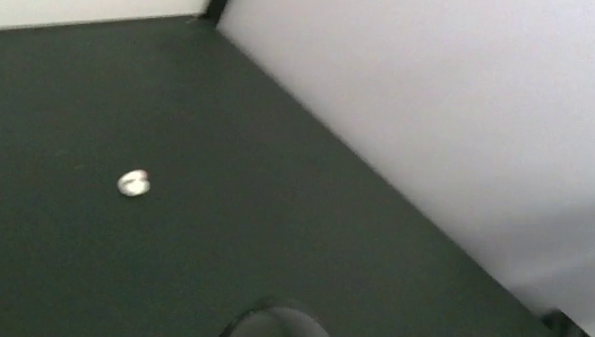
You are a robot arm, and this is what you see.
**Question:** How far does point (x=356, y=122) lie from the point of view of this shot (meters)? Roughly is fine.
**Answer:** 0.78

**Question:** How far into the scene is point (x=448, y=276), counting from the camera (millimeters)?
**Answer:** 652

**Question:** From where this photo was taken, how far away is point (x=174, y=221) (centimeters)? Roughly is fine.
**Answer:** 49

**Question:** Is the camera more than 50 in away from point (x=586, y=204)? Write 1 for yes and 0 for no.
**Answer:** 0

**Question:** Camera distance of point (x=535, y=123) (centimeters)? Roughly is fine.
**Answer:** 64

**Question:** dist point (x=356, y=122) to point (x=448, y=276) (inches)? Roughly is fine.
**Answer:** 10

